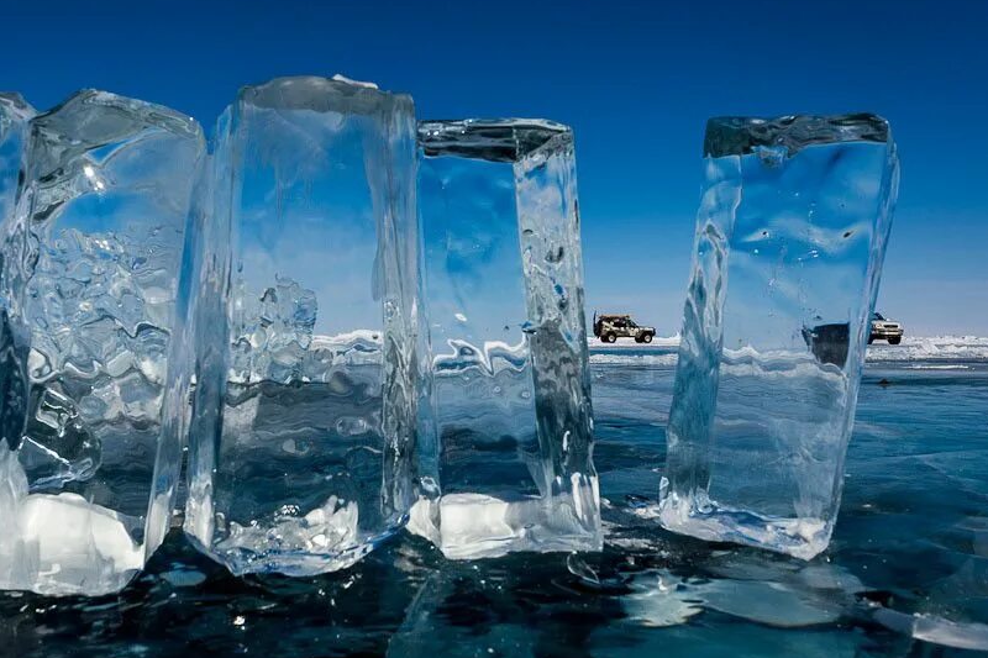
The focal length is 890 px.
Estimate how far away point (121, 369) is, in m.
1.453
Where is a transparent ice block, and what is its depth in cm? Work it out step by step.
Location: (84, 357)
Endpoints: (47, 590), (121, 98)
Size in pixels = sqrt((121 - 47)^2 + (590 - 98)^2) = 498 px
Real size ≈ 80.0 cm
Depth = focal length * real size / size in pixels = 890 * 80.0 / 498 = 143.0 cm
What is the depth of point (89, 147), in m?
1.444
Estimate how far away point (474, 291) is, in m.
1.627
